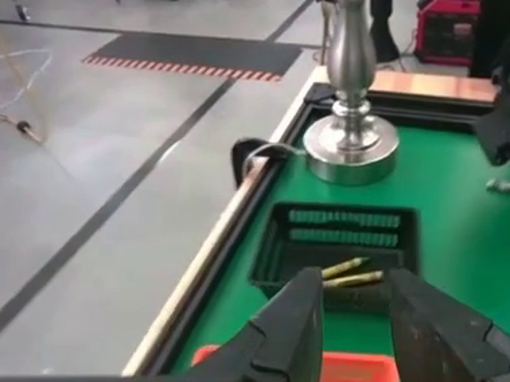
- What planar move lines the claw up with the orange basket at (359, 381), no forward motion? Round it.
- right: 0.02 metres, then down: 0.18 metres
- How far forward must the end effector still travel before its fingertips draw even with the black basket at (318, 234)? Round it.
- approx. 0.35 metres
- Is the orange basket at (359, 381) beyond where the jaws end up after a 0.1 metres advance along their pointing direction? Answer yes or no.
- yes
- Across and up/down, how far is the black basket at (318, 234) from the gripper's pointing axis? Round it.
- left: 0.01 metres, then down: 0.13 metres
